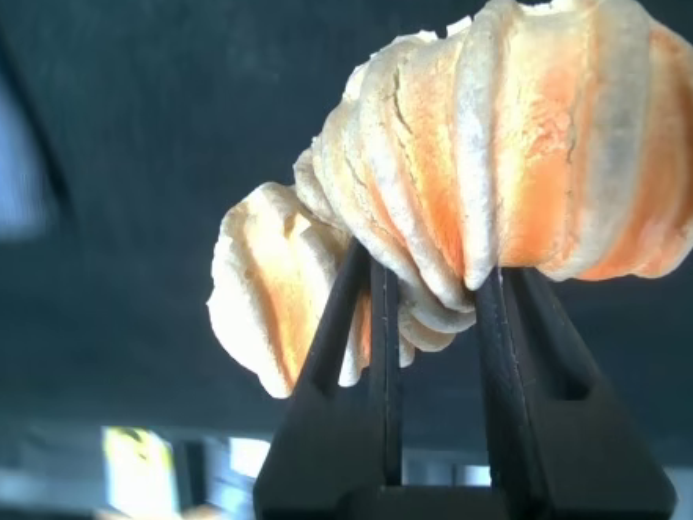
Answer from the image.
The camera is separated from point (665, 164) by 8 centimeters.
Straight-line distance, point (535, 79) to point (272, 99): 15 centimeters.
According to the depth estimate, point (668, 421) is 26 centimeters from the camera.
